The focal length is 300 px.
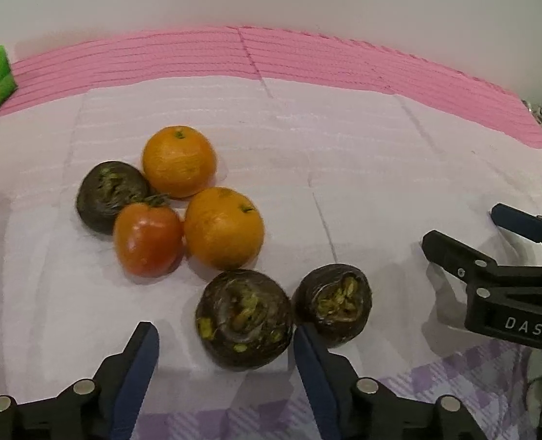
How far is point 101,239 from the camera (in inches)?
5.36

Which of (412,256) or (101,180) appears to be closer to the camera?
(101,180)

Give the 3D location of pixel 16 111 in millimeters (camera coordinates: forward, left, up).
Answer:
(191, 230, 112)

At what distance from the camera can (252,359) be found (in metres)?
0.10

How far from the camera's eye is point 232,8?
30.5 centimetres

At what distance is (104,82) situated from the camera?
0.727ft

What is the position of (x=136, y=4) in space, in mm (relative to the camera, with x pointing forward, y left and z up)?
(267, 147, 269)

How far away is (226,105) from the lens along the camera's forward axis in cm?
21.6

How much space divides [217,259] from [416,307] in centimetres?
11.1

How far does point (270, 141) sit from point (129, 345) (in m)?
0.15

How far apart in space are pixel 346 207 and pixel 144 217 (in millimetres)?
115

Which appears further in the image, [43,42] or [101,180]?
[43,42]

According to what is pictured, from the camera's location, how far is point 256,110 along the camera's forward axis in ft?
0.72

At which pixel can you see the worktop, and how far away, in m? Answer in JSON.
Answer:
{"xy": [351, 154], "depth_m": 0.207}

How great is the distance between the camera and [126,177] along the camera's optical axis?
0.14 m

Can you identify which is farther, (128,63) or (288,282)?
(128,63)

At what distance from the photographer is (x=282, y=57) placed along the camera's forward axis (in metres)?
0.29

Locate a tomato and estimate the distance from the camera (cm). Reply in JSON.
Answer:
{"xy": [148, 239], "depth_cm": 11.4}

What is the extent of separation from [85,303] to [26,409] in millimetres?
72
